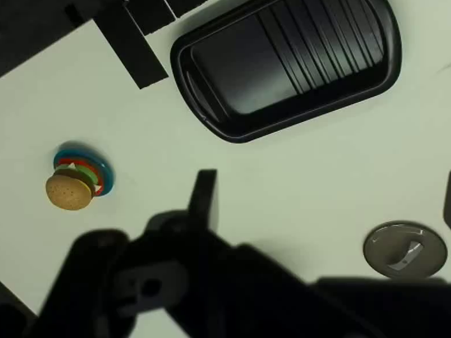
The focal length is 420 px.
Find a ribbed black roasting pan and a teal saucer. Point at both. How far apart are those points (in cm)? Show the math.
Ribbed black roasting pan: pixel (291, 50), depth: about 48.4 cm
Teal saucer: pixel (107, 177), depth: about 66.0 cm
Gap across the image: about 31.6 cm
Depth gap = 66.0 - 48.4 = 17.6 cm
Straight-line distance = sqrt(gap across the image^2 + depth gap^2) = sqrt(31.6^2 + 17.6^2) = 36.2 cm
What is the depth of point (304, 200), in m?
0.604
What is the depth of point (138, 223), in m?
0.715
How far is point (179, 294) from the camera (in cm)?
11.8
